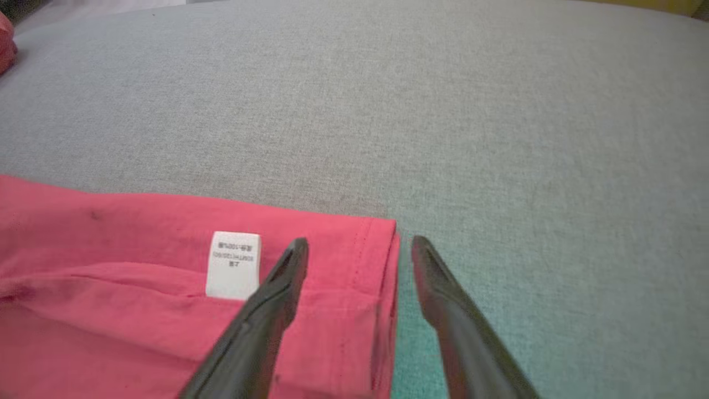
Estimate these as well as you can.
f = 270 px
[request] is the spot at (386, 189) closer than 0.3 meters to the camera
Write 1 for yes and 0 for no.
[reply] 1
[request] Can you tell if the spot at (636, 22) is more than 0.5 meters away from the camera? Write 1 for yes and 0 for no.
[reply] 0
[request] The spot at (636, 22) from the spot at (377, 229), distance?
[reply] Roughly 0.356 meters in a straight line.
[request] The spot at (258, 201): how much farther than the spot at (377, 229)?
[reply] Estimated 0.030 meters.
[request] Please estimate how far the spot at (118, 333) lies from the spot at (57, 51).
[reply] Approximately 0.444 meters.
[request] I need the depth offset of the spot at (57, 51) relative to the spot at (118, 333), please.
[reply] The spot at (57, 51) is 0.205 meters farther back.
